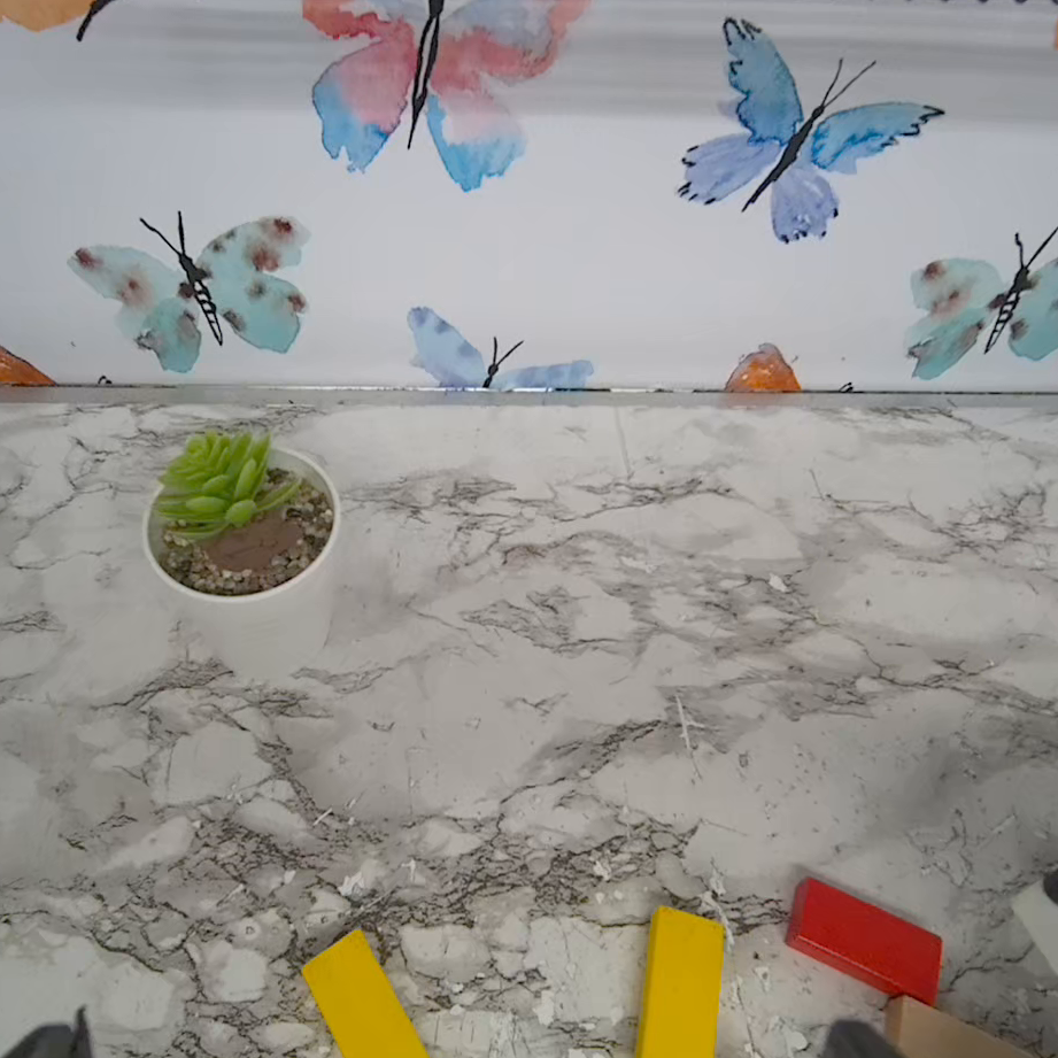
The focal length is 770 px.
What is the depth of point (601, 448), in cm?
52.0
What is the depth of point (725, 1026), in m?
0.338
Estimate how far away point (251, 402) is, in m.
0.532
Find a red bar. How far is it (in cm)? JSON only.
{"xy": [842, 929], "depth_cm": 34.6}
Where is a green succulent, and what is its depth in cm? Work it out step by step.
Location: (214, 479)
Endpoints: (157, 511), (266, 458)
Apparent size = √((266 − 157)² + (511 − 458)²) = 121 px
True size ≈ 5.4 cm
Depth = focal length × true size / apparent size = 770 × 5.4 / 121 = 34.4 cm
